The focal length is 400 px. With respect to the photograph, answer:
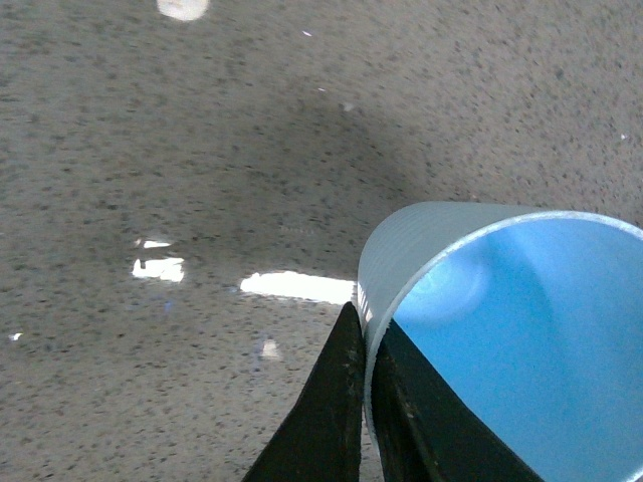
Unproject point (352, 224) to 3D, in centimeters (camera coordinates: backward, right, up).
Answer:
(-19.8, 1.5, 1.1)

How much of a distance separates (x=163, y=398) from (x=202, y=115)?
5.17 inches

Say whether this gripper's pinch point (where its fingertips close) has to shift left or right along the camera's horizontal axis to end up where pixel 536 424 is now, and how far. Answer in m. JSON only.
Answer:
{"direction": "right", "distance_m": 0.051}

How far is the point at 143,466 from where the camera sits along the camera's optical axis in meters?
0.192

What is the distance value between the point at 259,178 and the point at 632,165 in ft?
0.725

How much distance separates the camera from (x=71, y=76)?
15.8cm

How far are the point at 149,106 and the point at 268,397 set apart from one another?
0.146m

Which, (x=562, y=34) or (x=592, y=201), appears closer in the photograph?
(x=562, y=34)

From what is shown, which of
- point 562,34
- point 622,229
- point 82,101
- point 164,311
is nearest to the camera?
point 622,229

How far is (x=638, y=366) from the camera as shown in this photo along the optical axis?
0.332ft

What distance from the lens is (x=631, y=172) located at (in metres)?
0.237

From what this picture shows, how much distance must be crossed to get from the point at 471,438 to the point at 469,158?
175mm

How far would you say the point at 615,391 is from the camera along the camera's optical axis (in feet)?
0.342

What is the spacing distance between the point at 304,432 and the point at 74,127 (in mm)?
159

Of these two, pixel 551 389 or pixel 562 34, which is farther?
pixel 562 34

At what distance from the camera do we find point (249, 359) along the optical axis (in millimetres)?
197

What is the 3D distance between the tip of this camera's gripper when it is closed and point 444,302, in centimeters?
7.4

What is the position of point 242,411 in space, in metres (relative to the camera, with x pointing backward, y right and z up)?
(-0.200, -0.039, -0.082)

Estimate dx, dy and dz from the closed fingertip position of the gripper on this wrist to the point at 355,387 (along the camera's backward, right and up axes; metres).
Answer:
(0.030, -0.004, -0.007)

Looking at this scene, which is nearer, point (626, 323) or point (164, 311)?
point (626, 323)

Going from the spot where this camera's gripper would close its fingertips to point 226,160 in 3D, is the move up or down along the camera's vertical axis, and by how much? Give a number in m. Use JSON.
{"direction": "up", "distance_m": 0.057}

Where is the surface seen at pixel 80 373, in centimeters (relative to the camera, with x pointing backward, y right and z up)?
(-17.7, -10.7, -5.6)

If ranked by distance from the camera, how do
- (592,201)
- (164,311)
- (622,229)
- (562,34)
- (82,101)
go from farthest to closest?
(592,201), (562,34), (164,311), (82,101), (622,229)

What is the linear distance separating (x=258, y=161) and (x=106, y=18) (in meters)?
0.081

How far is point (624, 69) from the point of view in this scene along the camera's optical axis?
224 mm

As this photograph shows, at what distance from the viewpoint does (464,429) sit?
0.204 feet

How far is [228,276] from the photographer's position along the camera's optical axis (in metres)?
0.187
